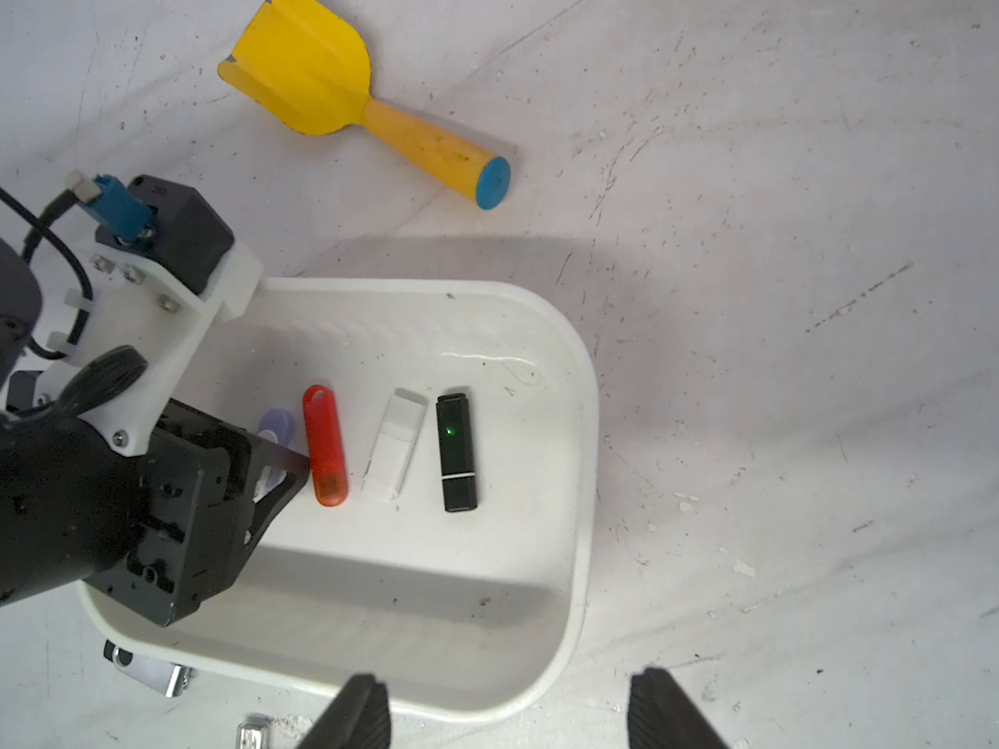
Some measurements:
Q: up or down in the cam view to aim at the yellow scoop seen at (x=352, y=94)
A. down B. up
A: B. up
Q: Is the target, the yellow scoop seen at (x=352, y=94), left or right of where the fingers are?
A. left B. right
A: A. left
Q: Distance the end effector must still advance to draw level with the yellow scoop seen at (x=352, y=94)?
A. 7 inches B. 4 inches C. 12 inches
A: C. 12 inches
